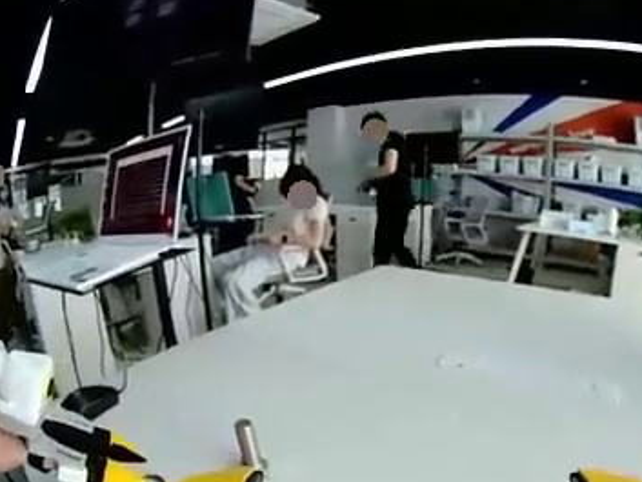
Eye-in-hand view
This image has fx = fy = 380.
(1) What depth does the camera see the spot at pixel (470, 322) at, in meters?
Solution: The camera is 0.744 m from the spot at pixel (470, 322).
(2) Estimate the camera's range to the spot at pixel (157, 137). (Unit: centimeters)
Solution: The spot at pixel (157, 137) sits about 87.1 cm away.
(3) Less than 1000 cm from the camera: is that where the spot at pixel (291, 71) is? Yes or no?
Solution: yes
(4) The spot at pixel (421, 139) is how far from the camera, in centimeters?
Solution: It's 440.7 cm away.
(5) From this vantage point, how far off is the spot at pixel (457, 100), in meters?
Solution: Depth: 5.650 m.
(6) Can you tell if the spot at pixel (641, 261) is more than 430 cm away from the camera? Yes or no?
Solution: no
